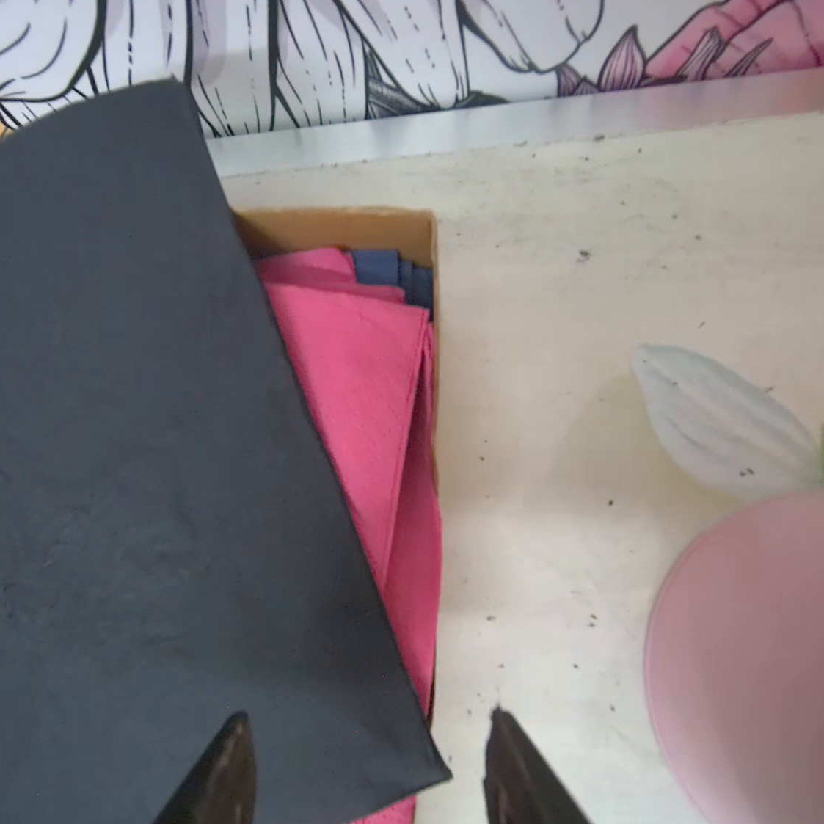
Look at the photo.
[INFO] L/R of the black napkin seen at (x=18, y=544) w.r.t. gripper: left
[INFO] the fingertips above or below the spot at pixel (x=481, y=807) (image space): above
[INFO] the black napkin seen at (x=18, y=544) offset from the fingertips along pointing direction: 0.05 meters
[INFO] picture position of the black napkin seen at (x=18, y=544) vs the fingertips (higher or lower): higher
